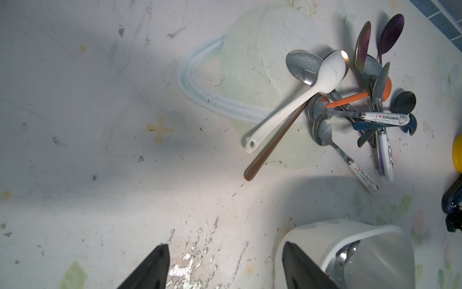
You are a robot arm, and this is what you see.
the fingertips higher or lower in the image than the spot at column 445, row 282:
higher
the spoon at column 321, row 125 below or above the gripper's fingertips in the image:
above
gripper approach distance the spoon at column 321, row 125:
14.3 cm
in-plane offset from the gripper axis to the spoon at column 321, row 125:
right: 12.5 cm; up: 1.9 cm
